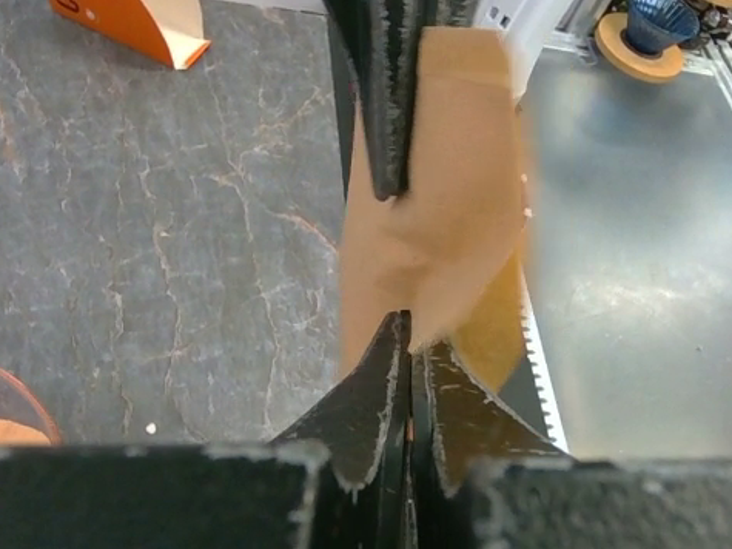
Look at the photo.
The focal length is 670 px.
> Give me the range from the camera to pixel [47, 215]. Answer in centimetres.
52.9
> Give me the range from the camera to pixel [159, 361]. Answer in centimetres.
48.9
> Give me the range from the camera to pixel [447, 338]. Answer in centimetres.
12.4
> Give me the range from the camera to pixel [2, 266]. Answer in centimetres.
49.9
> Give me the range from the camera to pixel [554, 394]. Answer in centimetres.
54.8
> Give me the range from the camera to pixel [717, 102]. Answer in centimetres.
83.7
